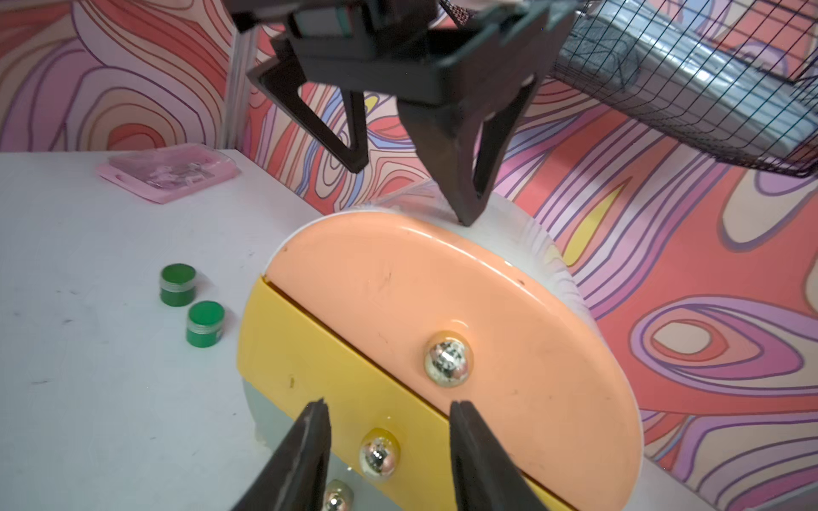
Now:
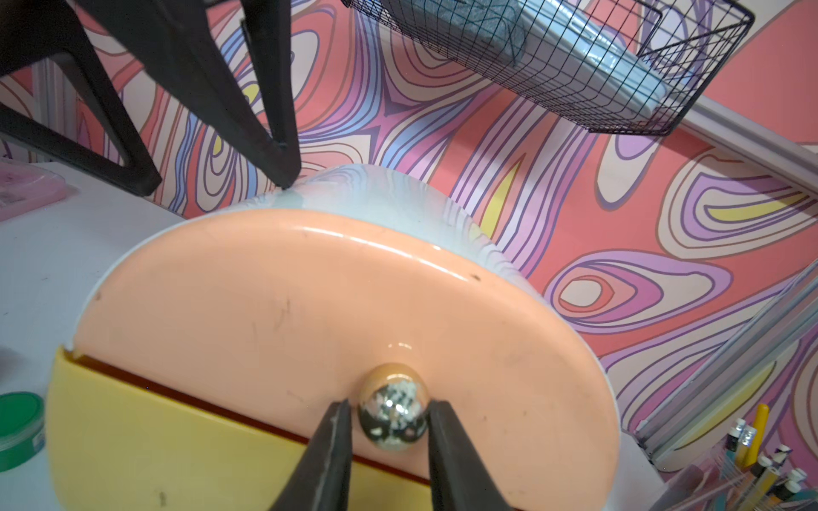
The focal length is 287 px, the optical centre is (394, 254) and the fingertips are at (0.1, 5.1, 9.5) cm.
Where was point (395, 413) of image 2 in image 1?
[447, 360]
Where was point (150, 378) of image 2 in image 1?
[303, 306]
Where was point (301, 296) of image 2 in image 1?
[398, 272]
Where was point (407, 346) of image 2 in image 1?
[465, 324]
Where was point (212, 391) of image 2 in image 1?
[334, 323]
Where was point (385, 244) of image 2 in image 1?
[458, 247]
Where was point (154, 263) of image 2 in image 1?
[319, 235]
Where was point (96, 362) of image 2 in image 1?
[276, 287]
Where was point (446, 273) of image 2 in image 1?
[499, 275]
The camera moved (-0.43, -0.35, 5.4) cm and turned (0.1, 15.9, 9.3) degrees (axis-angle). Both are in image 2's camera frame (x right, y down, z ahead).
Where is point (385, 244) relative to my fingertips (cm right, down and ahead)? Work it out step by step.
In image 1: (458, 247)
Lens distortion: small
With the camera's turn undone = (458, 247) rotated by (-0.1, -15.9, -9.3) degrees = (376, 244)
Parallax in x = 376 - 385 = -9 px, too small to triangulate
Depth by eye ~ 8.0 cm
Right of the camera = (x - centre x) * depth / focal length = (385 - 394) * 8.0 / 287 = -0.3 cm
Down from the camera = (y - centre y) * depth / focal length = (244 - 254) * 8.0 / 287 = -0.3 cm
From the fingertips = (right, down, depth) - fingertips = (-0.3, -0.3, 8.0) - (0.1, 5.1, 9.5) = (-0.4, -5.4, -1.5) cm
Would closing now pinch that exact spot? no
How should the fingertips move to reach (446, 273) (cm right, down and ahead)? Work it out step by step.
In image 1: (499, 275)
Lens distortion: small
With the camera's turn undone = (499, 275) rotated by (-0.1, -15.9, -9.3) degrees = (417, 264)
Parallax in x = 417 - 446 = -29 px
Pixels from centre = 417 - 394 = 23 px
Depth = (focal length * move right - pixels from centre * move ahead) / parallax = (287 * (-0.43) - 23 * 5.4) / (-29) = (-123.41 - 124.2) / (-29) = -247.61 / (-29) = 8.5 cm
Right of the camera = (x - centre x) * depth / focal length = (446 - 394) * 8.5 / 287 = 1.5 cm
Down from the camera = (y - centre y) * depth / focal length = (273 - 254) * 8.5 / 287 = 0.6 cm
From the fingertips = (right, down, depth) - fingertips = (1.5, 0.6, 8.5) - (0.1, 5.1, 9.5) = (1.4, -4.5, -1.0) cm
Would closing now pinch that exact spot? no
